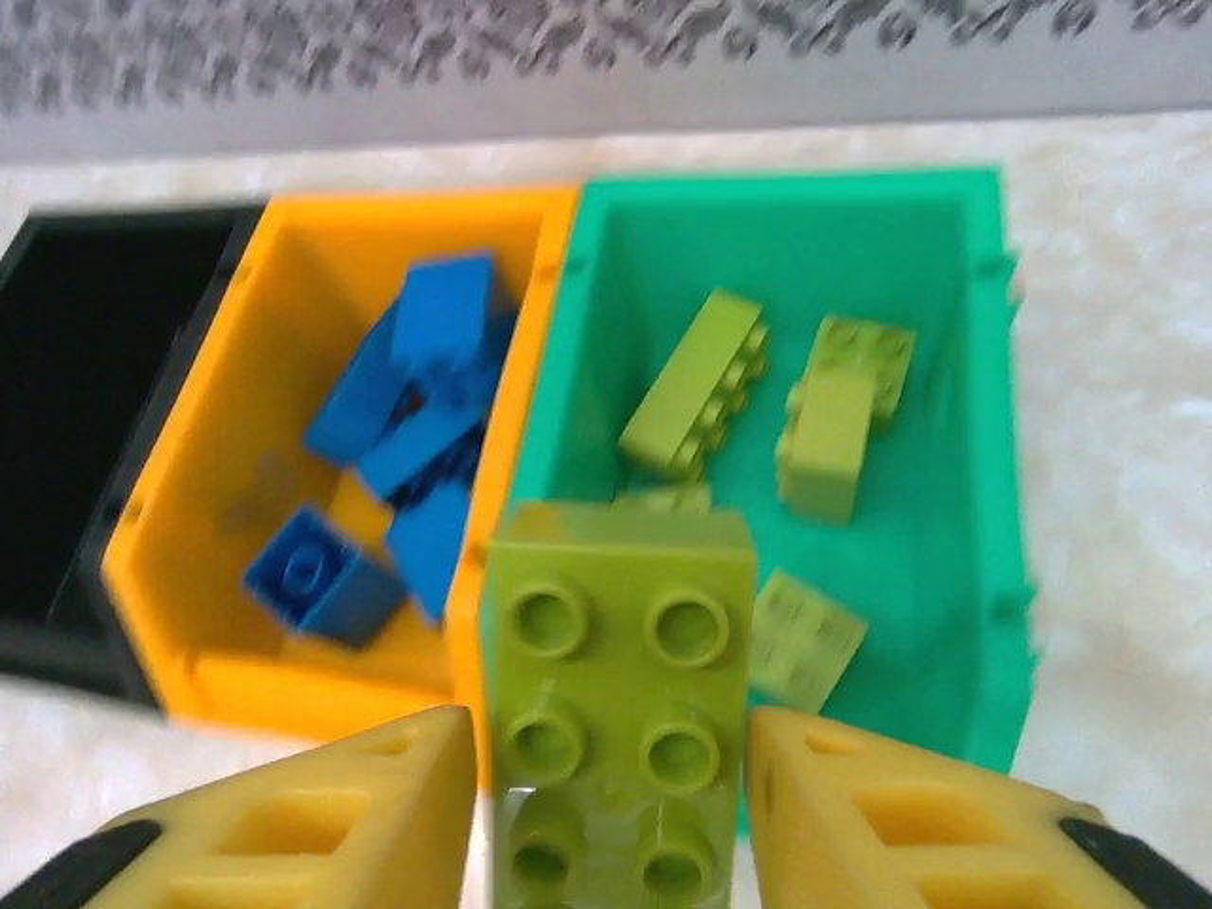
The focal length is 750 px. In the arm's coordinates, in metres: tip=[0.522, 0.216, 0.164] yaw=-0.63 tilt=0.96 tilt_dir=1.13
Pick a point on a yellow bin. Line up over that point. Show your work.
Yellow bin: at (230, 468)
Spot straight below the gripper: (611, 743)
Offset right in the image ≈ -0.154 m
Offset up in the image ≈ 0.102 m
Image right, in the arm's axes = (cos(yaw), sin(yaw)) = (cos(-0.63), sin(-0.63)) = (0.808, -0.589)
Image up, in the arm's axes = (-sin(yaw), cos(yaw)) = (0.589, 0.808)
Move = offset right × image right + offset up × image up = -0.154 × (0.808, -0.589) + 0.102 × (0.589, 0.808) = (-0.064, 0.173) m
Goal = tip + move = (0.522, 0.216) + (-0.064, 0.173) = (0.458, 0.389) m
Length of the move = √((-0.064)² + 0.173²) = 0.184 m
Lined up already (within 0.02 m)? 0.184 ≥ 0.02, so no
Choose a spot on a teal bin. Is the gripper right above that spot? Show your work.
Teal bin: at (891, 247)
Spot straight below the gripper: (611, 743)
Offset right in the image ≈ 0.065 m
Offset up in the image ≈ 0.142 m
Image right, in the arm's axes = (cos(yaw), sin(yaw)) = (cos(-0.63), sin(-0.63)) = (0.808, -0.589)
Image up, in the arm's axes = (-sin(yaw), cos(yaw)) = (0.589, 0.808)
Move = offset right × image right + offset up × image up = 0.065 × (0.808, -0.589) + 0.142 × (0.589, 0.808) = (0.136, 0.076) m
Goal = tip + move = (0.522, 0.216) + (0.136, 0.076) = (0.658, 0.292) m
Length of the move = √(0.136² + 0.076²) = 0.156 m
Lined up (within 0.02 m)? 0.156 ≥ 0.02, so no
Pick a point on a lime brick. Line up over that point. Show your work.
Lime brick: at (675, 427)
Spot straight below the gripper: (611, 743)
Offset right in the image ≈ -0.006 m, ignoring height (the point only appears right of the landing spot because of the viewpoint)
Offset up in the image ≈ 0.108 m
Image right, in the arm's axes = (cos(yaw), sin(yaw)) = (cos(-0.63), sin(-0.63)) = (0.808, -0.589)
Image up, in the arm's axes = (-sin(yaw), cos(yaw)) = (0.589, 0.808)
Move = offset right × image right + offset up × image up = -0.006 × (0.808, -0.589) + 0.108 × (0.589, 0.808) = (0.059, 0.091) m
Goal = tip + move = (0.522, 0.216) + (0.059, 0.091) = (0.581, 0.307) m
Length of the move = √(0.059² + 0.091²) = 0.108 m
Lined up already (within 0.02 m)? 0.108 ≥ 0.02, so no
